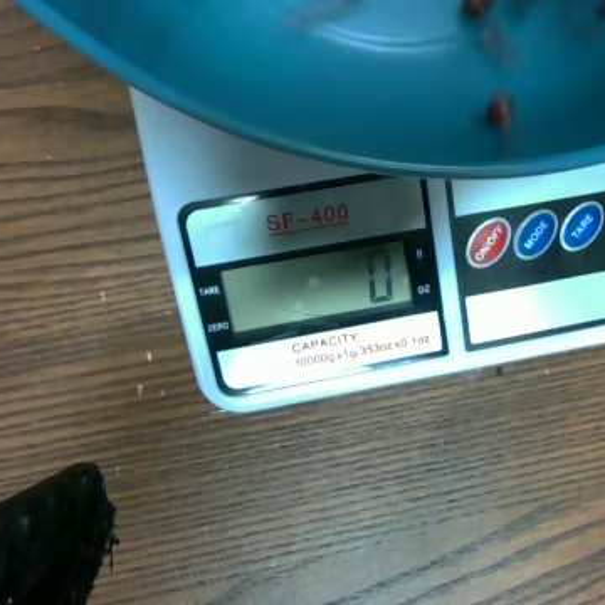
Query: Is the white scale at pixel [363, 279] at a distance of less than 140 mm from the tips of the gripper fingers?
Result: yes
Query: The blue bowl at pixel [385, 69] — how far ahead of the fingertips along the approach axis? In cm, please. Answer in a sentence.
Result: Along where the gripper points, the separation between its tips and the blue bowl at pixel [385, 69] is 7.6 cm.
